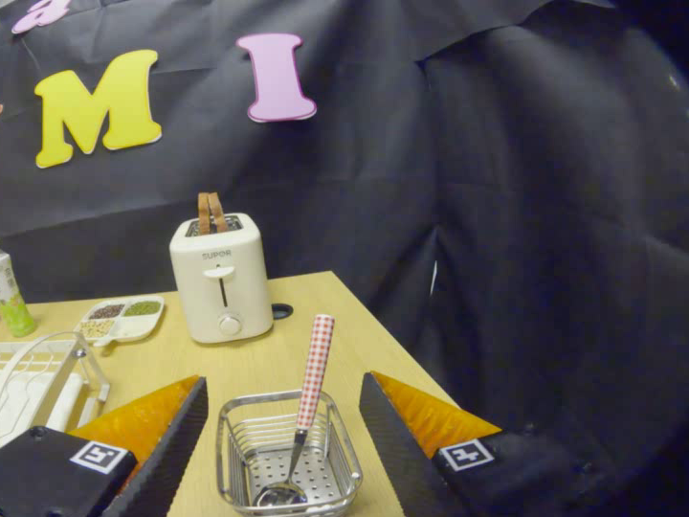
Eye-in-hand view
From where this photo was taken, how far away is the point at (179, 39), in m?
I'd say 0.47 m.
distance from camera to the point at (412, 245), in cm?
It's 84 cm away.
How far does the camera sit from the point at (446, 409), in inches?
Looks like 4 in.
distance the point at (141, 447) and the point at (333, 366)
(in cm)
Approximately 33 cm.
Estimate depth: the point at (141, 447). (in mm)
Maybe 65 mm.
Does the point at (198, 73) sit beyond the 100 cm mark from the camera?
no
